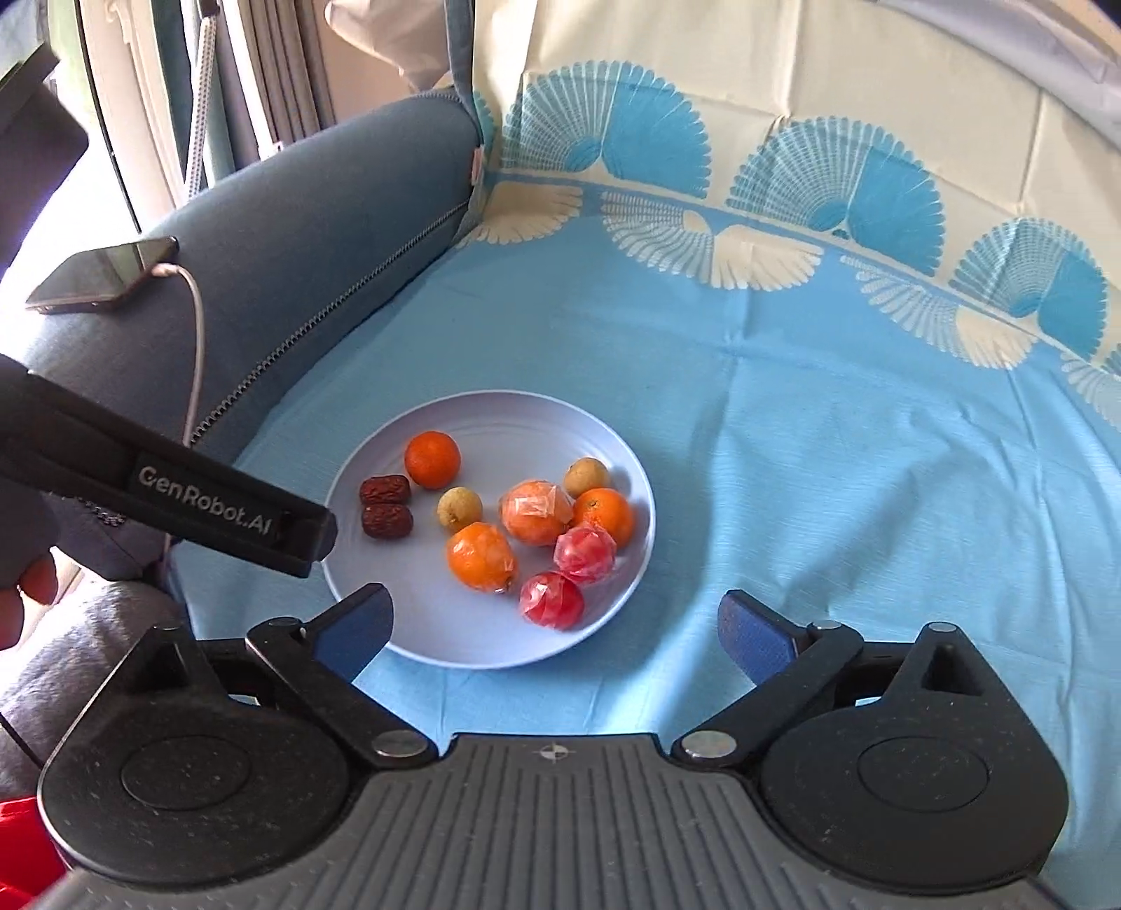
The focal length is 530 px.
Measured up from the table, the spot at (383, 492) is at 1 in.
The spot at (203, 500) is 7 in above the table.
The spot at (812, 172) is 4 in above the table.
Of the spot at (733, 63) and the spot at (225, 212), the spot at (225, 212) is lower.
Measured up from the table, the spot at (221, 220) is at 6 in.
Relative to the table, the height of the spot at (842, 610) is 0 in.
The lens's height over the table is 11 in.
